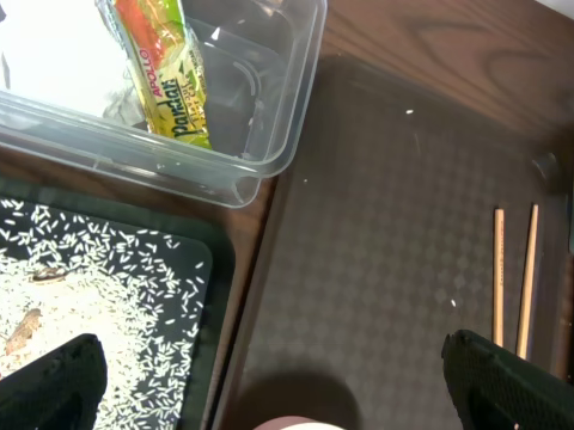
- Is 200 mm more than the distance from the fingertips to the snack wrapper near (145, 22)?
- No.
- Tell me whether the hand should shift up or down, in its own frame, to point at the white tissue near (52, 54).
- Up.
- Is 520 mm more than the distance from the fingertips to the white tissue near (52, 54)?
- Yes.
